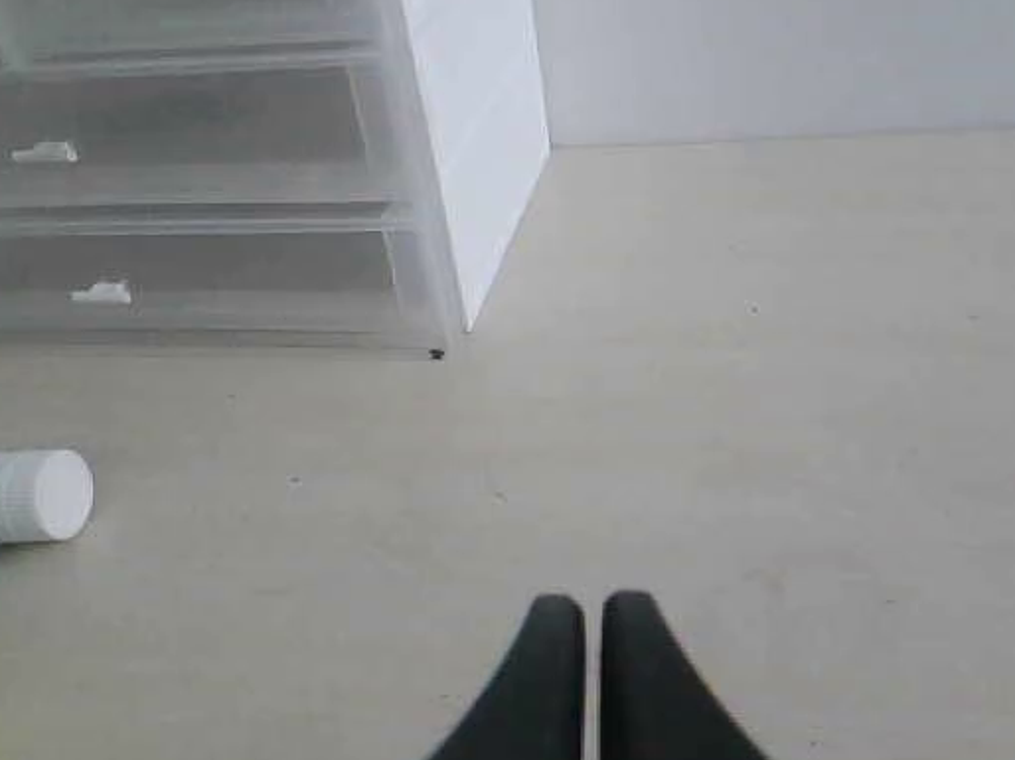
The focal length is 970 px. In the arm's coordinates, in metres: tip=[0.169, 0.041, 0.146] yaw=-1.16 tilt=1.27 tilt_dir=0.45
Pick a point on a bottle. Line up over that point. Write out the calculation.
Bottle: pixel (30, 496)
Going straight down, the gripper lands: below the picture
Offset right in the picture ≈ -0.227 m
Offset up in the picture ≈ 0.197 m
Picture right, in the arm's axes = (cos(yaw), sin(yaw)) = (cos(-1.16), sin(-1.16)) = (0.399, -0.917)
Picture up, in the arm's axes = (-sin(yaw), cos(yaw)) = (0.917, 0.399)
Move = offset right * picture right + offset up * picture up = -0.227 * (0.399, -0.917) + 0.197 * (0.917, 0.399) = (0.090, 0.287) m
Goal = tip + move = (0.169, 0.041) + (0.090, 0.287) = (0.259, 0.328) m
Length of the move = sqrt(0.090^2 + 0.287^2) = 0.301 m
Already lined up (within 0.02 m)? 0.301 >= 0.02, so no
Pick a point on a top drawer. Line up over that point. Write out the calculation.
Top drawer: pixel (64, 12)
Going straight down, the gripper lands: below the picture
Offset right in the picture ≈ -0.222 m
Offset up in the picture ≈ 0.351 m
Picture right, in the arm's axes = (cos(yaw), sin(yaw)) = (cos(-1.16), sin(-1.16)) = (0.399, -0.917)
Picture up, in the arm's axes = (-sin(yaw), cos(yaw)) = (0.917, 0.399)
Move = offset right * picture right + offset up * picture up = -0.222 * (0.399, -0.917) + 0.351 * (0.917, 0.399) = (0.233, 0.344) m
Goal = tip + move = (0.169, 0.041) + (0.233, 0.344) = (0.402, 0.385) m
Length of the move = sqrt(0.233^2 + 0.344^2) = 0.415 m
Already lined up (within 0.02 m)? 0.415 >= 0.02, so no
